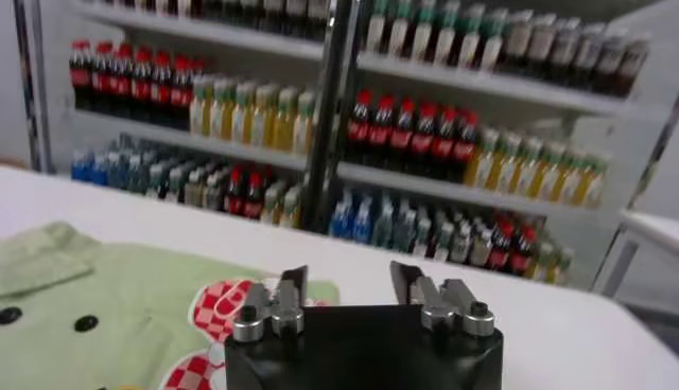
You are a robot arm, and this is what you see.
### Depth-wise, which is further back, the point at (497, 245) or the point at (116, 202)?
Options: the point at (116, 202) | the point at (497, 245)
the point at (497, 245)

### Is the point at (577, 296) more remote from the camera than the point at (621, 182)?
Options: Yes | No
No

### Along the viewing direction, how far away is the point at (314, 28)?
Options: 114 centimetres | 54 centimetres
114 centimetres

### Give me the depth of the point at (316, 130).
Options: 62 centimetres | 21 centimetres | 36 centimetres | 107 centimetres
107 centimetres

